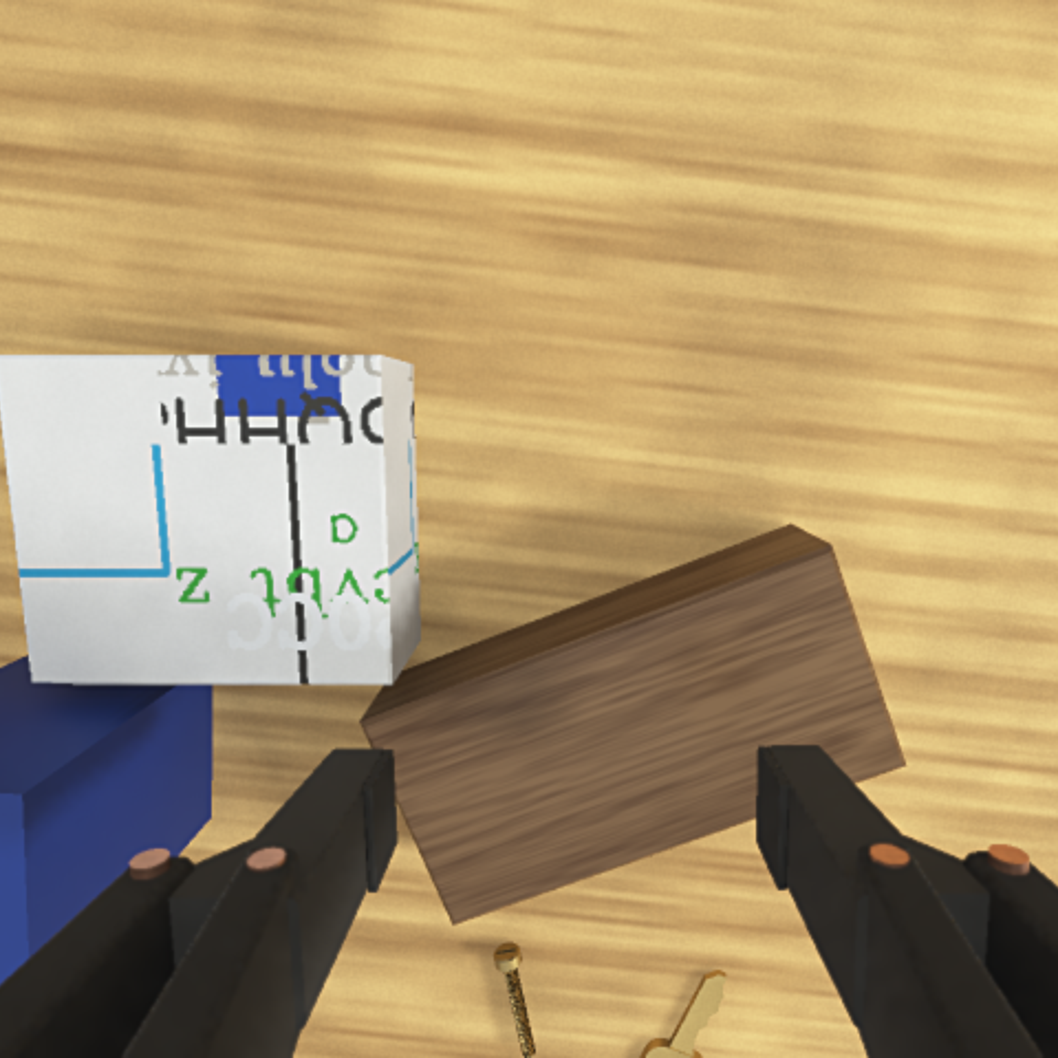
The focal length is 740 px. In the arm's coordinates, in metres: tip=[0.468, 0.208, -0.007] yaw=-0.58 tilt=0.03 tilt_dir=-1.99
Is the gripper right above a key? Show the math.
Key: at (691, 1021)
Spot straight below the gripper: (574, 727)
Offset right in the image ≈ 0.033 m
Offset up in the image ≈ -0.102 m
Image right, in the arm's axes = (cos(yaw), sin(yaw)) = (cos(-0.58), sin(-0.58)) = (0.836, -0.548)
Image up, in the arm's axes = (-sin(yaw), cos(yaw)) = (0.548, 0.836)
Move = offset right × image right + offset up × image up = 0.033 × (0.836, -0.548) + (-0.102) × (0.548, 0.836) = (-0.028, -0.103) m
Target = tip + move = (0.468, 0.208) + (-0.028, -0.103) = (0.440, 0.105) m
Distance to move = √((-0.028)² + (-0.103)²) = 0.107 m
Lined up (within 0.02 m)? 0.107 ≥ 0.02, so no
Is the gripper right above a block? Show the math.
Block: at (629, 721)
Spot straight below the gripper: (574, 727)
Offset right in the image ≈ 0.012 m
Offset up in the image ≈ 0.002 m
Image right, in the arm's axes = (cos(yaw), sin(yaw)) = (cos(-0.58), sin(-0.58)) = (0.836, -0.548)
Image up, in the arm's axes = (-sin(yaw), cos(yaw)) = (0.548, 0.836)
Move = offset right × image right + offset up × image up = 0.012 × (0.836, -0.548) + 0.002 × (0.548, 0.836) = (0.011, -0.005) m
Target = tip + move = (0.468, 0.208) + (0.011, -0.005) = (0.479, 0.203) m
Distance to move = √(0.011² + (-0.005)²) = 0.012 m
Lined up (within 0.02 m)? 0.012 < 0.02, so yes
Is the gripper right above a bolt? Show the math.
Bolt: at (510, 964)
Spot straight below the gripper: (574, 727)
Offset right in the image ≈ -0.018 m
Offset up in the image ≈ -0.079 m
Image right, in the arm's axes = (cos(yaw), sin(yaw)) = (cos(-0.58), sin(-0.58)) = (0.836, -0.548)
Image up, in the arm's axes = (-sin(yaw), cos(yaw)) = (0.548, 0.836)
Move = offset right × image right + offset up × image up = -0.018 × (0.836, -0.548) + (-0.079) × (0.548, 0.836) = (-0.058, -0.056) m
Target = tip + move = (0.468, 0.208) + (-0.058, -0.056) = (0.410, 0.152) m
Distance to move = √((-0.058)² + (-0.056)²) = 0.081 m
Lined up (within 0.02 m)? 0.081 ≥ 0.02, so no
